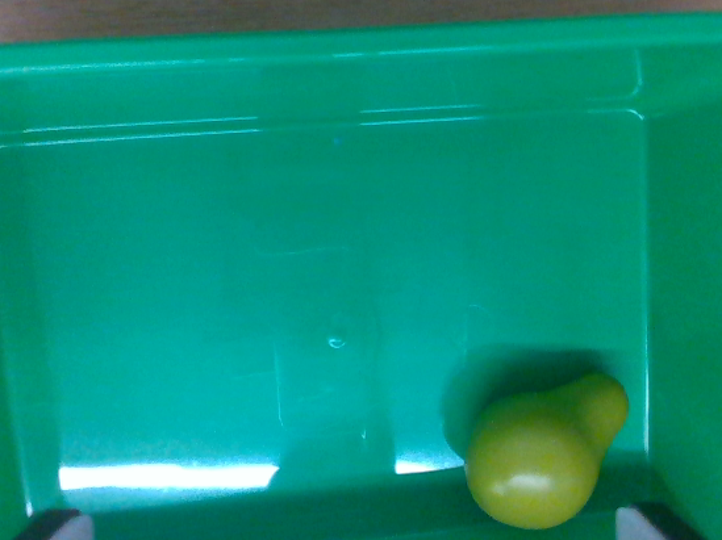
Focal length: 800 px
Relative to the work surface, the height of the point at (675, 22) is 0.143 meters.
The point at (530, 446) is 0.032 meters above the work surface.
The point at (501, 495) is 0.033 meters above the work surface.
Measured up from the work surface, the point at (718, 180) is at 0.040 meters.
